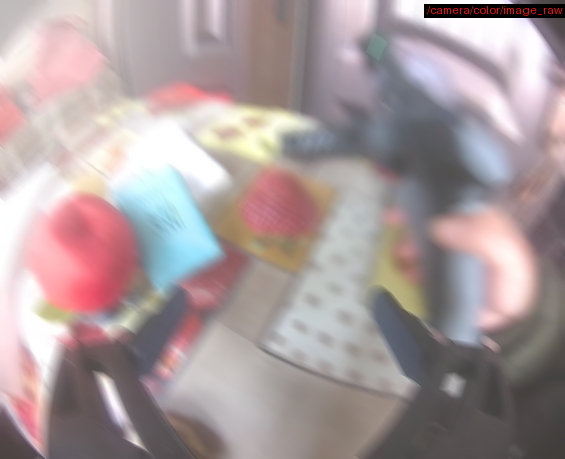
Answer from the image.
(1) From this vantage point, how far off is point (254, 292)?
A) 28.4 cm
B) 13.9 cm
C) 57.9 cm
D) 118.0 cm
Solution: B
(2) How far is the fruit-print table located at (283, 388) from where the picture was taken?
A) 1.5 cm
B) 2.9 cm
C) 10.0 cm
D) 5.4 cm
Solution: C
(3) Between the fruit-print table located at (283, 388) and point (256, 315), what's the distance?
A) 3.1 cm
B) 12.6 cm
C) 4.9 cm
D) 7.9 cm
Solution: C
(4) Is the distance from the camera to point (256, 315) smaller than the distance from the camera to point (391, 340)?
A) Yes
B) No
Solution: B
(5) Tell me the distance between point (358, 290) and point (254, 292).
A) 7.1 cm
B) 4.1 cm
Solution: A
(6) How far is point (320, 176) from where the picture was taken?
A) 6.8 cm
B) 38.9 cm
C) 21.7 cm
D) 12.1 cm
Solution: C
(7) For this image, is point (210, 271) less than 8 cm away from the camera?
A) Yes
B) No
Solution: B
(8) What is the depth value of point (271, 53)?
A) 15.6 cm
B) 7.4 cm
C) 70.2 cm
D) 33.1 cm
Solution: D
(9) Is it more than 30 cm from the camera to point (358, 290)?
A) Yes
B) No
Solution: B
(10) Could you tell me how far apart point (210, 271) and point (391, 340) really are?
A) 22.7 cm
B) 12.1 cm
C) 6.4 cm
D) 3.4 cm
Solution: B
